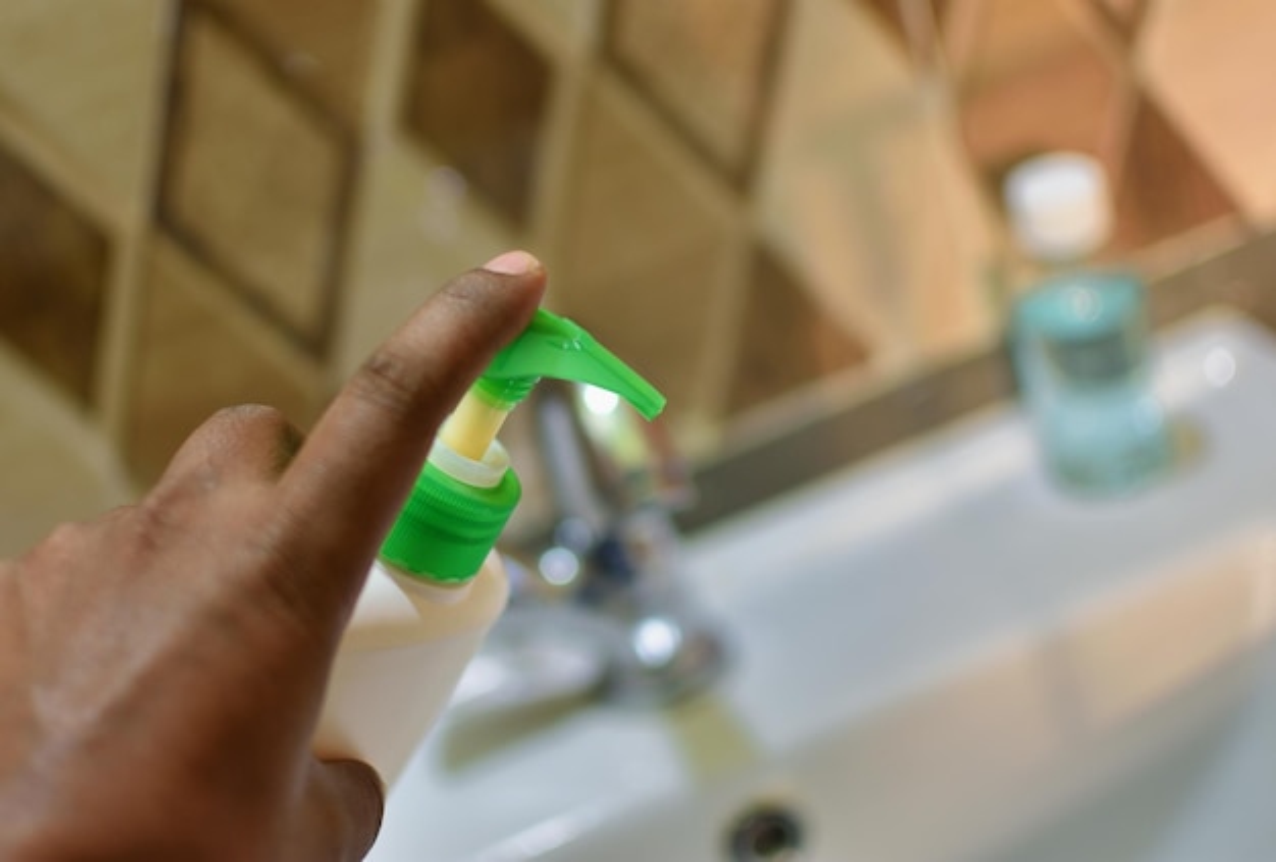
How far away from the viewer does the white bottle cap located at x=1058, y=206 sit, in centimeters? 70.0
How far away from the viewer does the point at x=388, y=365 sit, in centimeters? 40.1
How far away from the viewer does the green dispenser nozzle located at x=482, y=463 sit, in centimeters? 45.5
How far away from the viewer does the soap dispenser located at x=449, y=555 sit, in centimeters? 45.2
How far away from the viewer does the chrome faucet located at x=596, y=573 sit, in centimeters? 66.6
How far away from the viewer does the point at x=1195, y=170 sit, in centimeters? 76.0
